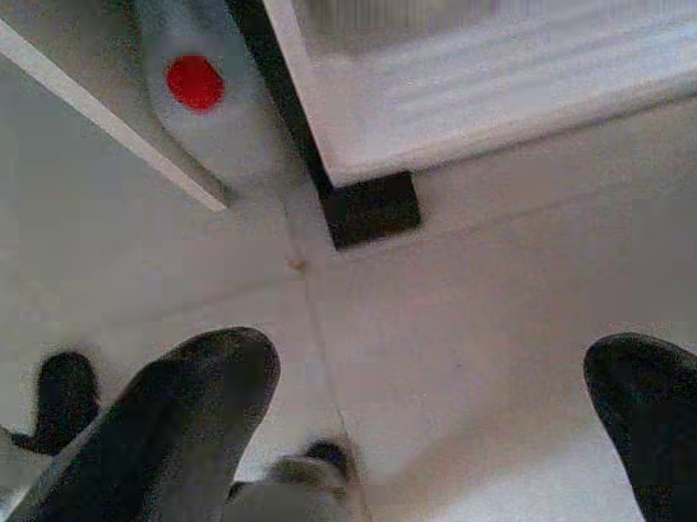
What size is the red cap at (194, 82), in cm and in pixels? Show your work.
True span ≈ 4.1 cm
Edge pixels: (176, 97), (213, 68)
Apparent span = √((213 − 176)² + (97 − 68)²) = 47 px
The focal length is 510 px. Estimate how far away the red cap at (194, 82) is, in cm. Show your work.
Distance from the camera = focal length × true span ÷ apparent span = 510 × 4.1 ÷ 47 = 44.5 cm
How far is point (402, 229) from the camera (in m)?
0.627
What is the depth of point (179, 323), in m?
0.628
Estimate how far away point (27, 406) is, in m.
0.634
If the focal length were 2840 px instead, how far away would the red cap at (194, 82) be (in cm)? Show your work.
Distance from the camera = focal length × true span ÷ apparent span = 2840 × 4.1 ÷ 47 = 247.7 cm
